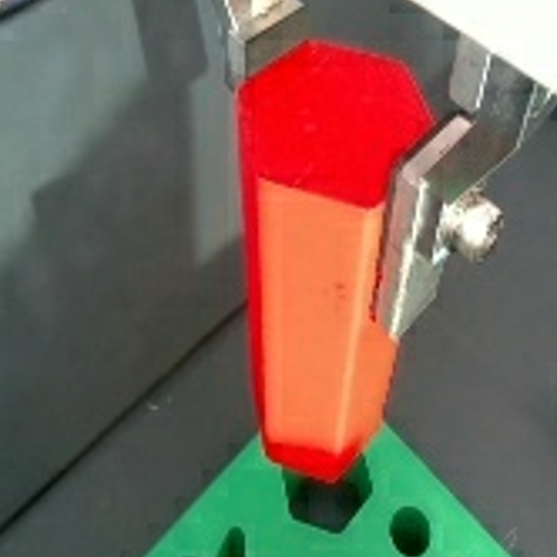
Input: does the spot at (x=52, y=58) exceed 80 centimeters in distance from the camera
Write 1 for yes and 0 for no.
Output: 0
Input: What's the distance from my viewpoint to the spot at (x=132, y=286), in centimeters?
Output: 38.7 centimeters
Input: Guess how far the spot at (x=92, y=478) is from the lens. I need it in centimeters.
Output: 36.3 centimeters
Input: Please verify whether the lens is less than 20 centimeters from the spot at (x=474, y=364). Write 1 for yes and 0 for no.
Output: 0
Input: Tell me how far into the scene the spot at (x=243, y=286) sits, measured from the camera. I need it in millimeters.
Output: 426 millimeters
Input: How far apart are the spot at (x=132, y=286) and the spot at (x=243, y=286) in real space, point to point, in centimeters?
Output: 8.7 centimeters
